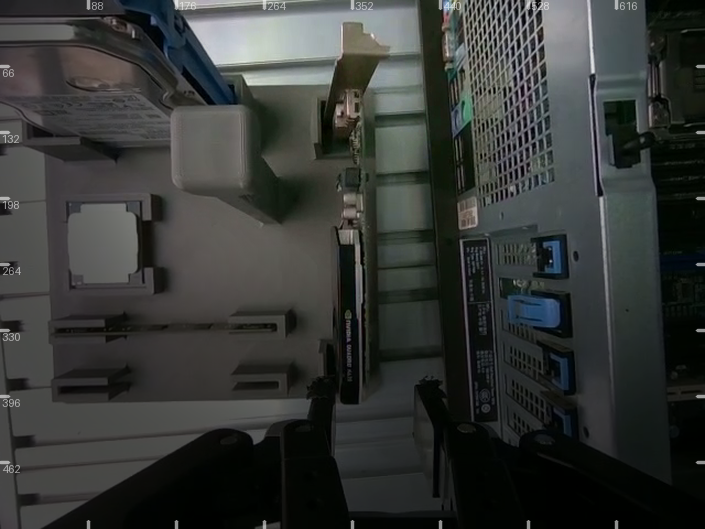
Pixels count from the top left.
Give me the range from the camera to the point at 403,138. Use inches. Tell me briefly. The point at 403,138 sits about 11.5 inches away.
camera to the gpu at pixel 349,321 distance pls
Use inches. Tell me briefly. It's roughly 8.5 inches from the lens.
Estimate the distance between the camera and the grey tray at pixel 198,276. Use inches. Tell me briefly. Depth: 11.3 inches.
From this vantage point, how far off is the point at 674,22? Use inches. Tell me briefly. It's roughly 10.7 inches from the lens.
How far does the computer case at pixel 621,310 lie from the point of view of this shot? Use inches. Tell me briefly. Roughly 5.0 inches.
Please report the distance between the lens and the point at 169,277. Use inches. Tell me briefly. Maybe 11.3 inches.
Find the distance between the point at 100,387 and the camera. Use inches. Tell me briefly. 10.5 inches.
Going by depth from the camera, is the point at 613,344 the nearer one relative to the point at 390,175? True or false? True
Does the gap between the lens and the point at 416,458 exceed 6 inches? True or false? True
